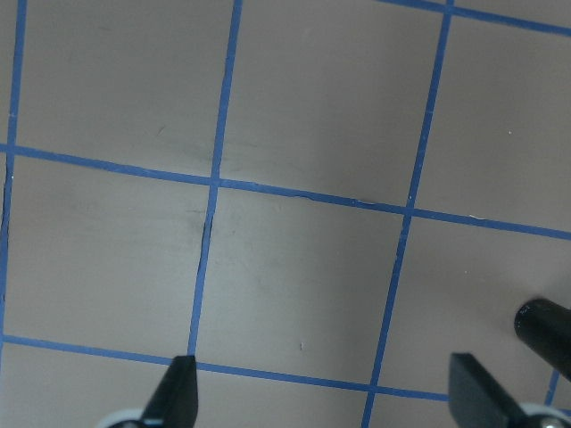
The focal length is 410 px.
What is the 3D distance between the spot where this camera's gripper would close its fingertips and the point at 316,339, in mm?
383

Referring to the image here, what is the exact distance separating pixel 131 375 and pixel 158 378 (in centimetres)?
3.4

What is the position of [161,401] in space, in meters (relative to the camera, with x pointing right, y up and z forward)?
(-0.035, -0.052, 0.115)

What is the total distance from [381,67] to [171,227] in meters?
0.315

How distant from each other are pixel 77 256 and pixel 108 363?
0.143 meters

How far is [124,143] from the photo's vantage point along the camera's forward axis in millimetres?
487

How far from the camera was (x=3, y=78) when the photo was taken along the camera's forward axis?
0.472m

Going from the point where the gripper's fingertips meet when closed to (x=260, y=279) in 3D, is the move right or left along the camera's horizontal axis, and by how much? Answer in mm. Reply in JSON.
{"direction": "left", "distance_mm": 49}

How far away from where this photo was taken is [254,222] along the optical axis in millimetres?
505

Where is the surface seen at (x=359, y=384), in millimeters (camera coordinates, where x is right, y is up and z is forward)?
(91, -225, 540)

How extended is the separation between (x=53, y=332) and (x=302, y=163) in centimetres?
37.8

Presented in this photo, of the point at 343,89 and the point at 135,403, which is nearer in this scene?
the point at 343,89

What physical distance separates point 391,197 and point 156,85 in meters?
0.308

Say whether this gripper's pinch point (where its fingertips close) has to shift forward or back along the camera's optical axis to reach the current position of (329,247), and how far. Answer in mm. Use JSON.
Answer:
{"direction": "forward", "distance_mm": 352}

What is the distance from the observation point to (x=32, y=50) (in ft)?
1.539

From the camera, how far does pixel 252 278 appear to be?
20.28 inches

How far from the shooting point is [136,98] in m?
0.480

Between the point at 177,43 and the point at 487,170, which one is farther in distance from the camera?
the point at 487,170

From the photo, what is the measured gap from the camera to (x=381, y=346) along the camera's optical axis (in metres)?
0.533

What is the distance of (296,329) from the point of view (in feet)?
1.727

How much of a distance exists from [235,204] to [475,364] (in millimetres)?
393

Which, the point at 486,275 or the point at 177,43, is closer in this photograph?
the point at 177,43

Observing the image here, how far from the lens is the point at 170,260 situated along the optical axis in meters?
0.508

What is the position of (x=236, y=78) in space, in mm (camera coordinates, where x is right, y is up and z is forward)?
(-61, 157, 480)

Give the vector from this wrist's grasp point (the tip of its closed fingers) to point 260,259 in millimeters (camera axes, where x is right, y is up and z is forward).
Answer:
(-47, 2, 351)
